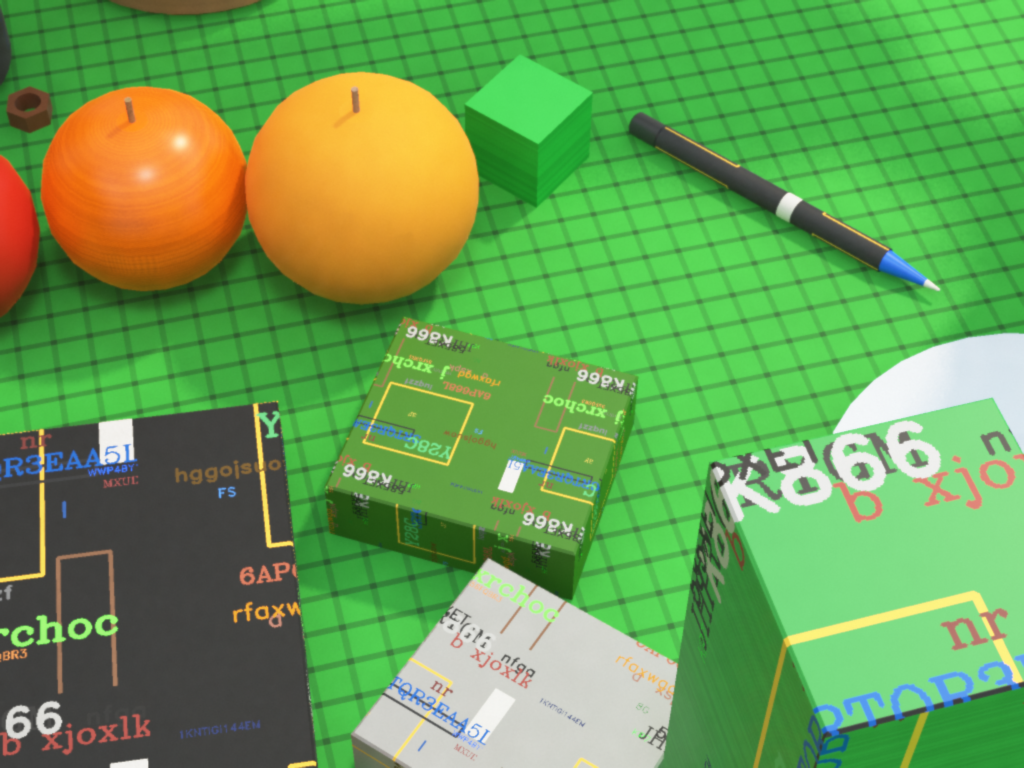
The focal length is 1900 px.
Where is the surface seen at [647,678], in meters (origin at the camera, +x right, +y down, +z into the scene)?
(0.041, 0.090, 0.579)

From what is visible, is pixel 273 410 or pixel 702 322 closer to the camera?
pixel 273 410

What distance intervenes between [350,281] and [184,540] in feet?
0.369

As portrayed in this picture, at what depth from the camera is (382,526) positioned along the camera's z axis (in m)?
0.630

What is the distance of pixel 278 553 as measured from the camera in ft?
2.004

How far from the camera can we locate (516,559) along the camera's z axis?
619mm

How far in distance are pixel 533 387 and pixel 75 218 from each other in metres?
0.171

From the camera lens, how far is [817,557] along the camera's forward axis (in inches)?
16.06

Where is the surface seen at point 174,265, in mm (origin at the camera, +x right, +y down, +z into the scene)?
(-120, -42, 676)

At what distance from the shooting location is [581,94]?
28.59 inches

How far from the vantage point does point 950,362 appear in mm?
672

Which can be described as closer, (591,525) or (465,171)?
(591,525)

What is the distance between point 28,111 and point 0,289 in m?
0.118

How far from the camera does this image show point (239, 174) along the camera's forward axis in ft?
2.245

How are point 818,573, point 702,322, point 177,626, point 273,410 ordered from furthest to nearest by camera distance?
point 702,322, point 273,410, point 177,626, point 818,573

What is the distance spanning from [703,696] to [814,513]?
8.1 centimetres

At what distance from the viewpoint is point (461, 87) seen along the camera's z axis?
778mm

